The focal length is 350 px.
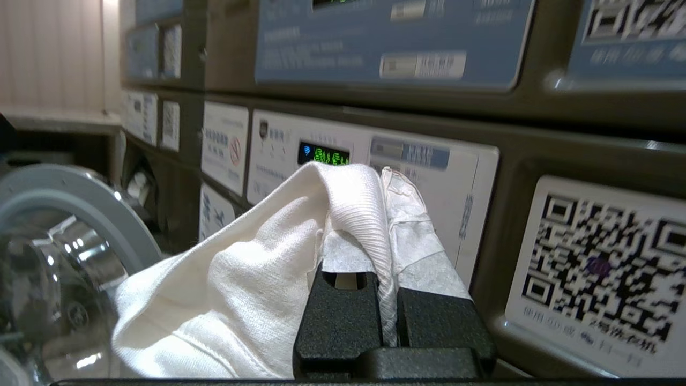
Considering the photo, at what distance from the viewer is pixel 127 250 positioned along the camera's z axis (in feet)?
1.829
